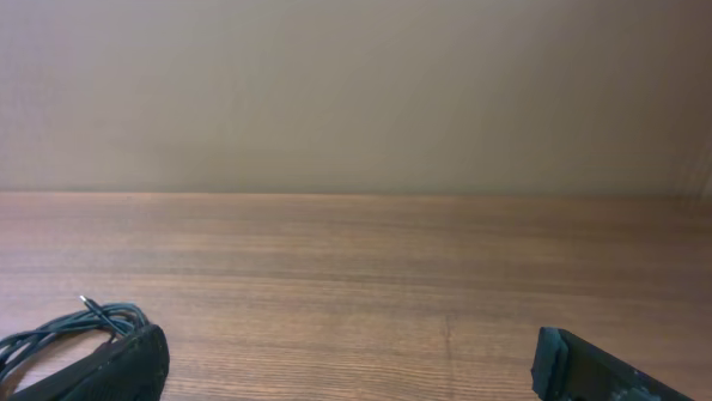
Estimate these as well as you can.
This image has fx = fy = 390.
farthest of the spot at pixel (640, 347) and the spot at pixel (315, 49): spot at pixel (315, 49)
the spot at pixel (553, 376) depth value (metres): 0.089
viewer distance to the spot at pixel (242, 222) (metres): 0.559
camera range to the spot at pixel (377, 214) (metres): 0.570
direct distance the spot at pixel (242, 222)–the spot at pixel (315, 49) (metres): 0.270
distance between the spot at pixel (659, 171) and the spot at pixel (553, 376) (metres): 0.674
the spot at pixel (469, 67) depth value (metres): 0.558
